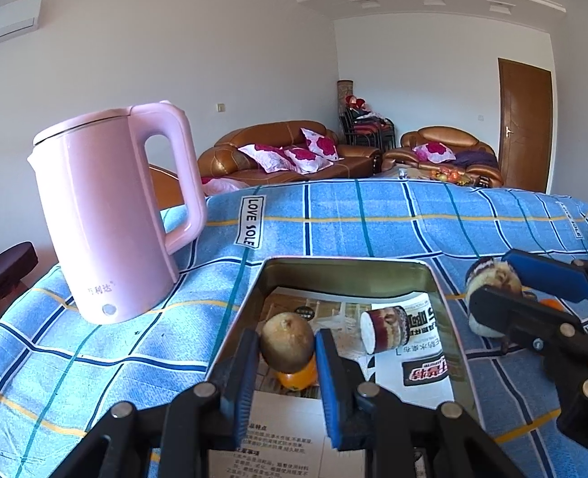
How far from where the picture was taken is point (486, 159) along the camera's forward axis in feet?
8.920

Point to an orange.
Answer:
[296,377]

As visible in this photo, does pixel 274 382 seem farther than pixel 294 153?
No

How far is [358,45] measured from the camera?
11.651 ft

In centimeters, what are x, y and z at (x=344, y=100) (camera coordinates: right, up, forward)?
(77.3, 210.6, 377.0)

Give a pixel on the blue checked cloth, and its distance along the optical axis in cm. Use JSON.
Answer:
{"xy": [362, 220], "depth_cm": 37.2}

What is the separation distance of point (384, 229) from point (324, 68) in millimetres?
4164

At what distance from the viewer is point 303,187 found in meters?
0.414

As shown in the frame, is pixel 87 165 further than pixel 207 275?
No

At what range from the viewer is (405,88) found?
3.475 meters

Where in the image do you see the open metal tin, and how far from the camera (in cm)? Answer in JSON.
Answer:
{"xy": [339, 265], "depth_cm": 24.2}

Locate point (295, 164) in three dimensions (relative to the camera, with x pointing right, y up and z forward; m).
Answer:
(0.018, 0.667, 2.411)

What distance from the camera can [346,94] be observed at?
12.942 ft

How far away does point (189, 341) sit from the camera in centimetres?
20.5

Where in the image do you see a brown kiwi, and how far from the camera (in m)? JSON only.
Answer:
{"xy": [288, 341], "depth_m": 0.108}

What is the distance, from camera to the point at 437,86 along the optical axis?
3.195m

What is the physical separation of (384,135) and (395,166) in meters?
0.914

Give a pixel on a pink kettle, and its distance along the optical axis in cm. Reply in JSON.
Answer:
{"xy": [113, 220], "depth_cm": 22.5}

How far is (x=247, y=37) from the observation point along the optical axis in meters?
2.436

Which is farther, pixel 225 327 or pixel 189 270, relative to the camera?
pixel 189 270

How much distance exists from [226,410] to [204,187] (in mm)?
1388

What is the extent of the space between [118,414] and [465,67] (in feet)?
14.894
